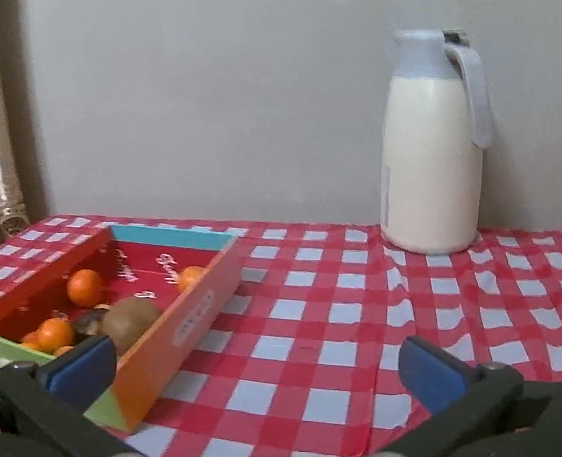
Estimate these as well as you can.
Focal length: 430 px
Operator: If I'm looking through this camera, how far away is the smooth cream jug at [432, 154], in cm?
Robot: Roughly 45.8 cm.
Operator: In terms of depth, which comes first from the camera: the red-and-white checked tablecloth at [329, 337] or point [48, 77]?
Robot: The red-and-white checked tablecloth at [329, 337].
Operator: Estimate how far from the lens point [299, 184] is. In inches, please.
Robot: Roughly 25.5 in.
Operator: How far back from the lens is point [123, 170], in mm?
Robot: Roughly 705 mm.
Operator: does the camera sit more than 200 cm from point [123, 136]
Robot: No.
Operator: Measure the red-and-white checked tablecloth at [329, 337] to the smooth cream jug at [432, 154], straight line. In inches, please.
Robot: Roughly 9.2 in.
